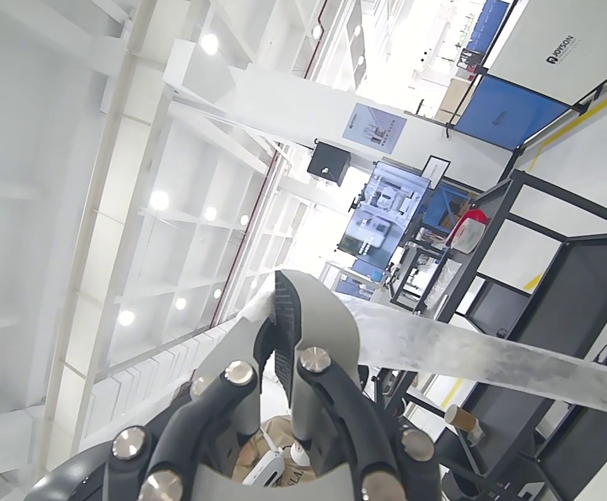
- What distance separates the spot at column 334, row 95 from the black racks at column 579, row 296, in feet? A rough figure will do. Format: JSON
- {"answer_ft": 11}
- Depth to the black racks at column 579, row 296, please. (in feet) A rough figure will do. Format: JSON
- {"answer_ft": 3}
- Is the spot at column 334, row 95 nearer the camera than the spot at column 191, row 432 is? Format: JSON
- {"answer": false}
- The spot at column 498, row 450 nearer to the lens than the spot at column 517, row 132? Format: JSON
- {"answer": true}
